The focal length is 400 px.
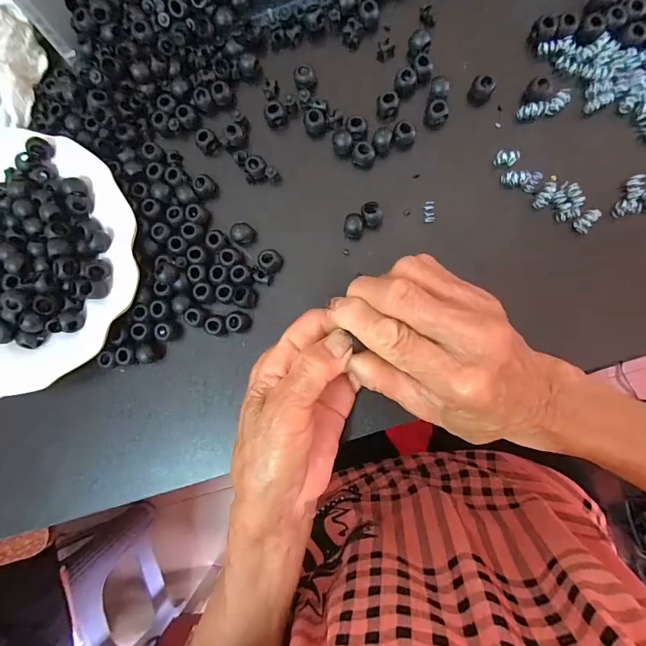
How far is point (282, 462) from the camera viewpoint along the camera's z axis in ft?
0.679

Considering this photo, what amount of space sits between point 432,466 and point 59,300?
360mm

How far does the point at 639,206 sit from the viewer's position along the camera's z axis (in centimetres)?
25.1

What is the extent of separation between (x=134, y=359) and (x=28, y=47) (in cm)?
25.0

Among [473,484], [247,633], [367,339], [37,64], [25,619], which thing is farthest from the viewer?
[25,619]

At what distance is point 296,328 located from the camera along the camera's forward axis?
0.235 metres

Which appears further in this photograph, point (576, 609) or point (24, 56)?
point (24, 56)

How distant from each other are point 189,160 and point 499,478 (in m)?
0.393

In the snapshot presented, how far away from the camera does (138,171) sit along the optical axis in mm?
285

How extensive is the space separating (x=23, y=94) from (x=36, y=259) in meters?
0.130

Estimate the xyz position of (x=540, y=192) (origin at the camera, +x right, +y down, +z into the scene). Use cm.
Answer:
(14.2, -8.6, 25.9)

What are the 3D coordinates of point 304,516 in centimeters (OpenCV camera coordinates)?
(-1.1, 11.4, 24.1)

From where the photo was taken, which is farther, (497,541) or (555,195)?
(497,541)

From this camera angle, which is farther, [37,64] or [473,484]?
[473,484]

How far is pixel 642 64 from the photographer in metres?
0.254

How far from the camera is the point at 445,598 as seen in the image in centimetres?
25.9

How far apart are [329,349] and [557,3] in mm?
301

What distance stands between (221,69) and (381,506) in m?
0.386

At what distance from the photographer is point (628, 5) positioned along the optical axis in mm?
254

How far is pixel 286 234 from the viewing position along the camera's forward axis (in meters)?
0.288

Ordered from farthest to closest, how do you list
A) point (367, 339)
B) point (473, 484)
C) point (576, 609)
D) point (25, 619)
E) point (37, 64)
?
point (25, 619), point (473, 484), point (37, 64), point (576, 609), point (367, 339)

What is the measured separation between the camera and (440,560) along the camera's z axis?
0.962ft

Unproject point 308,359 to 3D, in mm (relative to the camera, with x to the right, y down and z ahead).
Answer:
(-7, 18, 209)
